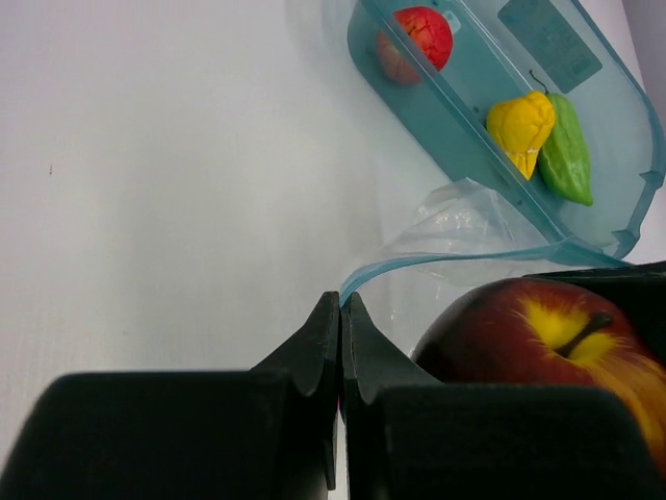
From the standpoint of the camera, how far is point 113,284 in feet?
0.859

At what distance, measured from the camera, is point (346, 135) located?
1.198 ft

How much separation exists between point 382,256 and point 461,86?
22.9 cm

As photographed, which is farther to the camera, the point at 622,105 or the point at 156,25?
the point at 622,105

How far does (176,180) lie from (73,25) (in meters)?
0.133

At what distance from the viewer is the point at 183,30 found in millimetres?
323

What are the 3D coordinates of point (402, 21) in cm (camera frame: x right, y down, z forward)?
(5.5, -19.8, 34.8)

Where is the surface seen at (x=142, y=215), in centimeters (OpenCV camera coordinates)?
(-13.5, -2.5, 27.9)

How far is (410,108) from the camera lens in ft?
1.198

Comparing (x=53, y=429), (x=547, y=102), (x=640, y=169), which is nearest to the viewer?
(x=53, y=429)

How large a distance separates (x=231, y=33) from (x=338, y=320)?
317 millimetres

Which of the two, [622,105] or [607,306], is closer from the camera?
[607,306]

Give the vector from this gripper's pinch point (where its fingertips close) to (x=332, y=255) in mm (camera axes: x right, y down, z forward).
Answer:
(-6, -15, 183)

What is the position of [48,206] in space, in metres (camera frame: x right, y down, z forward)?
(-0.185, -0.028, 0.257)

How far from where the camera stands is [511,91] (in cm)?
47.6

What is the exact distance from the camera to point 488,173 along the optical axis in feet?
1.141

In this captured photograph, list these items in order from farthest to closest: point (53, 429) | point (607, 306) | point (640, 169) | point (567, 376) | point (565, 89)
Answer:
1. point (565, 89)
2. point (640, 169)
3. point (607, 306)
4. point (567, 376)
5. point (53, 429)

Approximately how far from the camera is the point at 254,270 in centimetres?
30.3

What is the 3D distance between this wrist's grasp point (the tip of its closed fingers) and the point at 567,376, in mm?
76

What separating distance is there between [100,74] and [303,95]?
156mm

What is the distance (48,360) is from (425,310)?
0.872 feet

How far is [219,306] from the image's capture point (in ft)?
0.940

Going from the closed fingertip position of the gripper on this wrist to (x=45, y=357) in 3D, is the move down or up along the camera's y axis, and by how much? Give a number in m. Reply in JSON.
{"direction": "down", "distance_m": 0.044}

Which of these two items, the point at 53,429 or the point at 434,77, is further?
the point at 434,77

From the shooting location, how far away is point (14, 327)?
236mm

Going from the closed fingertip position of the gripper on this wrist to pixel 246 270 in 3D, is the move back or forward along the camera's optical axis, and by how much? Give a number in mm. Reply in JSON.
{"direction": "forward", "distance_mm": 151}

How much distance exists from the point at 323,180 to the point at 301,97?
0.256ft
